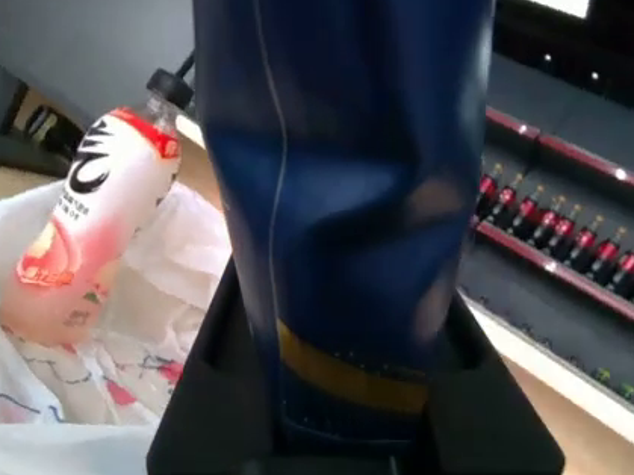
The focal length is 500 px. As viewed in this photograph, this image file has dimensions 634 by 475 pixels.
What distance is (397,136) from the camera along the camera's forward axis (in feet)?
0.158

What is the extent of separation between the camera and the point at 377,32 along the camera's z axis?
0.145 ft

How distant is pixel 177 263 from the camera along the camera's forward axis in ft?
1.554

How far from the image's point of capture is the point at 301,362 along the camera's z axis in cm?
6.3

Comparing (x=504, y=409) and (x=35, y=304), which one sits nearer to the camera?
(x=504, y=409)

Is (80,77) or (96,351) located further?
(80,77)

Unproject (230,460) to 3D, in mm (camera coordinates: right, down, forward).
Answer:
(-12, 30, 66)

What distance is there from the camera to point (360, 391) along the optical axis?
6.5cm

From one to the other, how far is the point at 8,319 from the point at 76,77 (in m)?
0.428

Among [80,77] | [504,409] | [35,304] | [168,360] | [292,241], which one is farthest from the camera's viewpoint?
[80,77]

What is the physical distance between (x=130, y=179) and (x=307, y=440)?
0.301 metres

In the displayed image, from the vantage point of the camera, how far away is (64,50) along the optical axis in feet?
2.176

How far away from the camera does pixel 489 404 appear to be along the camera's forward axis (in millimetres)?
75

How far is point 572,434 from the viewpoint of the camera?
49.3 cm

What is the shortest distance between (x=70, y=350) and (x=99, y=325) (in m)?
0.047

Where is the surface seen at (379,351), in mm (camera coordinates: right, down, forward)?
(8, 14, 62)

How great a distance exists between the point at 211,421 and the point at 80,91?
67.9 cm

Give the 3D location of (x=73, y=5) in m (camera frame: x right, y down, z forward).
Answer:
(-0.339, -0.324, 0.671)

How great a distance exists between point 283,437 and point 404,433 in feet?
0.057

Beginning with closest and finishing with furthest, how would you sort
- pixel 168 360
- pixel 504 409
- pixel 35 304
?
pixel 504 409, pixel 35 304, pixel 168 360

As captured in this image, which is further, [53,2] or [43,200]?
[53,2]

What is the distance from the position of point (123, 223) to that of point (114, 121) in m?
0.072

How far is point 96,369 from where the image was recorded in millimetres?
349
